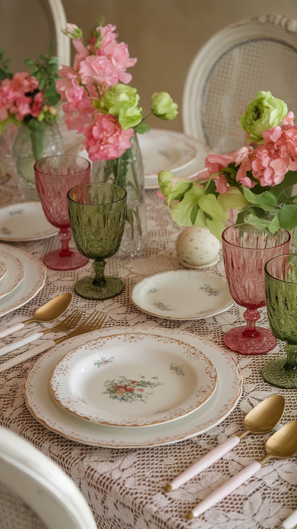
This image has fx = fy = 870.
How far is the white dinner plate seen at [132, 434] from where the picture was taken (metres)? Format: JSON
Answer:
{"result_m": 1.02}
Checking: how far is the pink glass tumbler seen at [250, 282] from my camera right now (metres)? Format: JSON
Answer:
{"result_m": 1.17}
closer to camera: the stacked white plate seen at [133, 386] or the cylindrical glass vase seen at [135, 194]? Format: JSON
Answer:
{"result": "stacked white plate"}
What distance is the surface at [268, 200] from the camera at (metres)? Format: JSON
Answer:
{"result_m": 1.11}
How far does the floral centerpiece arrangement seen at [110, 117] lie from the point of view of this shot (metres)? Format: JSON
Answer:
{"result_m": 1.34}
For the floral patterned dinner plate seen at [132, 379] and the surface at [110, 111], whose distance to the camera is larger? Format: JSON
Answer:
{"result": "surface at [110, 111]"}
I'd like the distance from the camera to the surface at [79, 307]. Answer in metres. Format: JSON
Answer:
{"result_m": 1.32}
